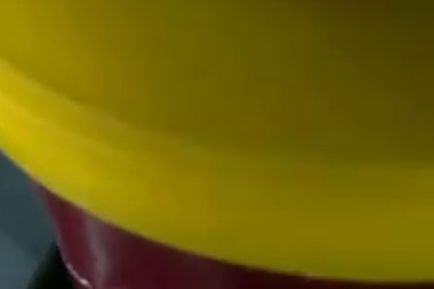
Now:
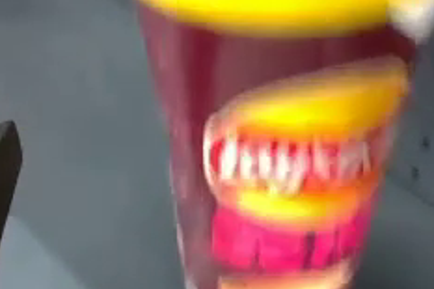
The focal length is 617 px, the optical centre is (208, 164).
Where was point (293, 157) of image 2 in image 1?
moved
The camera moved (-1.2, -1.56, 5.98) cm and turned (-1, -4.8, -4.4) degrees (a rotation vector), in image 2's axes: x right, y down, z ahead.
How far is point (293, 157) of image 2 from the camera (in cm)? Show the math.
In image 1: it moved, so can't triangulate
Depth ≈ 13.3 cm
